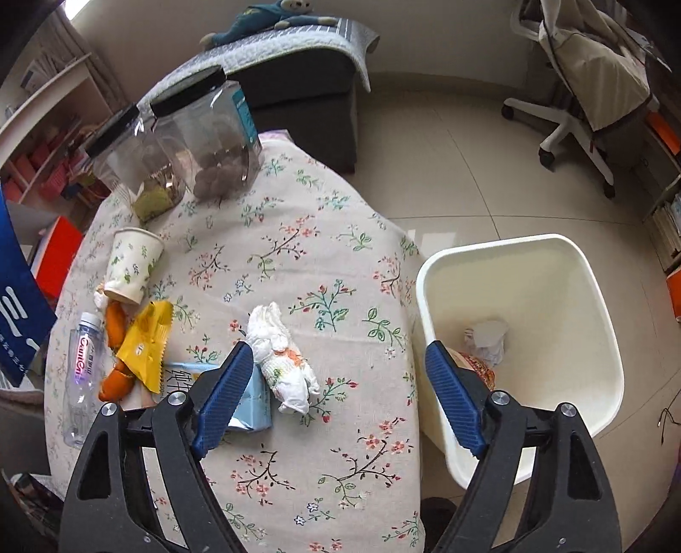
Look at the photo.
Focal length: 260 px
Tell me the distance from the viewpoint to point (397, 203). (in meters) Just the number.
0.602
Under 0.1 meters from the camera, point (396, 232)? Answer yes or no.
no
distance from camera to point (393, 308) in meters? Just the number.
0.214
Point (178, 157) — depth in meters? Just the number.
0.241
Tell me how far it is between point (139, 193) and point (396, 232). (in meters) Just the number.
0.344
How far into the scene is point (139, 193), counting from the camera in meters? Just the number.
0.270
